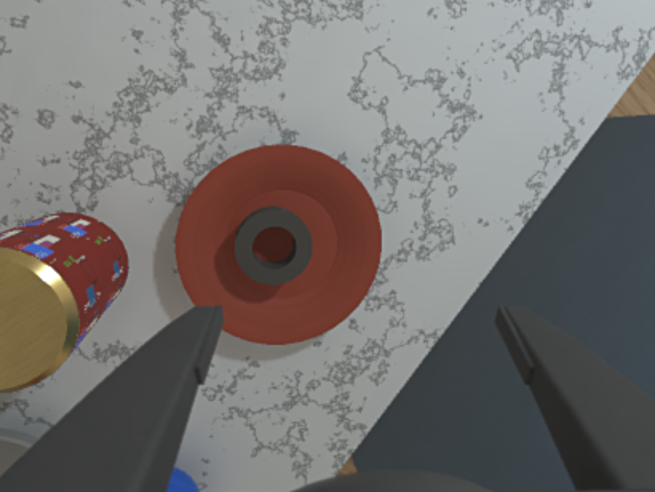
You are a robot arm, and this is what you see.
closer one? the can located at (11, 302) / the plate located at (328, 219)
The can.
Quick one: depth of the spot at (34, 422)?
334 mm.
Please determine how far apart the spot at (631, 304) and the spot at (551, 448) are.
239 mm.
